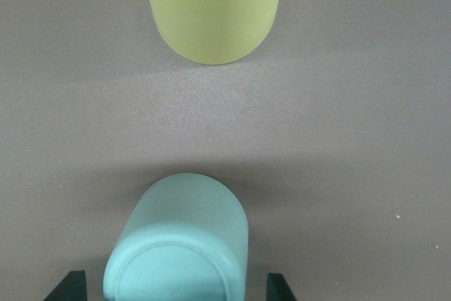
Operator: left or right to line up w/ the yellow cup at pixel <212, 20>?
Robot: Right
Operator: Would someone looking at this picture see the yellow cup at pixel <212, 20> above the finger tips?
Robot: Yes
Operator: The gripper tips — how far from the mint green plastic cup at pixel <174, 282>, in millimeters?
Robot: 53 mm
